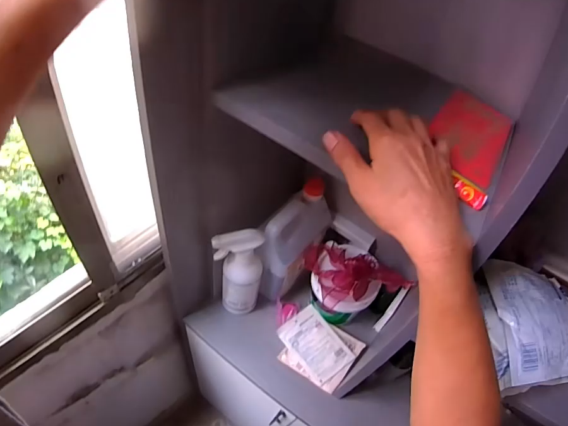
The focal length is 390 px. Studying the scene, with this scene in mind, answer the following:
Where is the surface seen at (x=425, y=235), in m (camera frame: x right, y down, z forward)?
(0.102, 0.018, 0.267)

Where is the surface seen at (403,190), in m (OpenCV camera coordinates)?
(0.090, -0.015, 0.280)

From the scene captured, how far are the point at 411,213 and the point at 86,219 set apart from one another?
359 mm

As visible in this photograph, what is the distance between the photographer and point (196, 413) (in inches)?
45.32

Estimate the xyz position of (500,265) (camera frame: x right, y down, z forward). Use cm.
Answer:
(25.4, 6.8, 40.2)

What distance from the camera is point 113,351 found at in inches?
25.45

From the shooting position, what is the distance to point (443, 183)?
0.965ft

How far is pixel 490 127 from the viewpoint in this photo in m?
0.403

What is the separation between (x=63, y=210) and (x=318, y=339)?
50.9cm

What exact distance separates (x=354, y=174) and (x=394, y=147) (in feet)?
0.129

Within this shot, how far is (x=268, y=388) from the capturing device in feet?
2.174

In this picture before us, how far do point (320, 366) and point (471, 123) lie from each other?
0.497m

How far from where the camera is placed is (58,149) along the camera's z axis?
1.098 ft

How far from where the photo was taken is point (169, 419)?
1.135 meters

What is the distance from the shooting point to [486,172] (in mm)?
351

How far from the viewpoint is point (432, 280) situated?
0.267 metres
